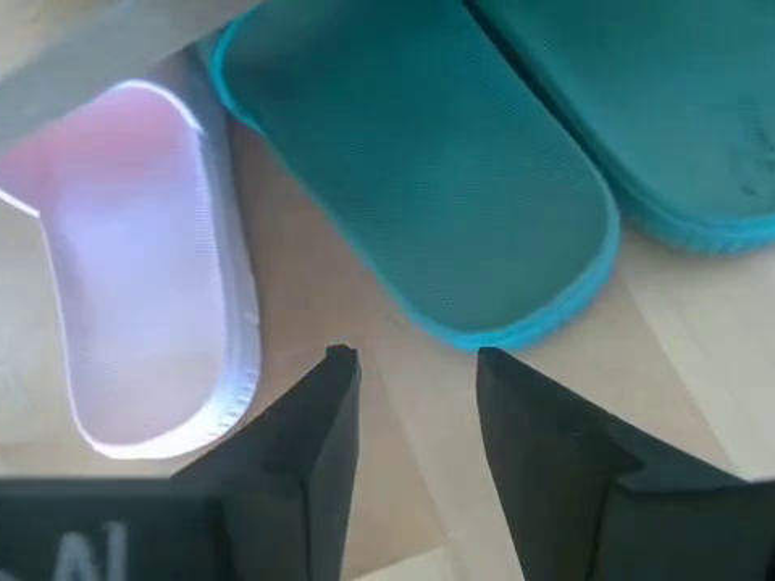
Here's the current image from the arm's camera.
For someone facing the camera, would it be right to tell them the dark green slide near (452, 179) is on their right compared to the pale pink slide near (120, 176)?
No.
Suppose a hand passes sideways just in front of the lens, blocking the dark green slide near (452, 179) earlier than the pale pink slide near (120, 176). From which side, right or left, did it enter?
Right.
